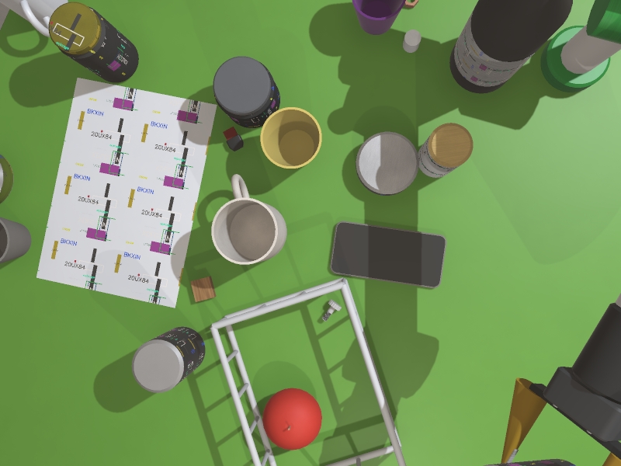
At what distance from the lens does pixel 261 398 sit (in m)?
0.883

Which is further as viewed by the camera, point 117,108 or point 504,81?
point 117,108

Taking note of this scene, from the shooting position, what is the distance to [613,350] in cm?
49.8

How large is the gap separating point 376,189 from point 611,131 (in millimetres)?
334

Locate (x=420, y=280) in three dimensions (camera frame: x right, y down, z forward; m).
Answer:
(0.152, 0.066, 0.861)

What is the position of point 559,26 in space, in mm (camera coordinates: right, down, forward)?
(252, -209, 629)

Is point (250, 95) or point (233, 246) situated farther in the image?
point (233, 246)

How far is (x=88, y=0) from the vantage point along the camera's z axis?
0.904m

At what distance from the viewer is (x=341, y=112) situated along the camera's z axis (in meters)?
0.879

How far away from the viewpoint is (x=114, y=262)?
35.36 inches

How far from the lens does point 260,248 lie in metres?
0.880

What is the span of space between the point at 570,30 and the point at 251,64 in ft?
1.395

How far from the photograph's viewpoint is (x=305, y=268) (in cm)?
88.0

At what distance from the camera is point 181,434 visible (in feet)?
2.919

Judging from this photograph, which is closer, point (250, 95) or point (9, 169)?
point (250, 95)

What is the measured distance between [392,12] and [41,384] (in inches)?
28.76

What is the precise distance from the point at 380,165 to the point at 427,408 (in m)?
0.343

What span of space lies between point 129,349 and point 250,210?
0.267 m

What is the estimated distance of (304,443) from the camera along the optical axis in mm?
816

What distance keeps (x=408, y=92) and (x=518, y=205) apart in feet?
0.718

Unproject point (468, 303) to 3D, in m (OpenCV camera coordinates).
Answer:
(0.219, 0.098, 0.865)
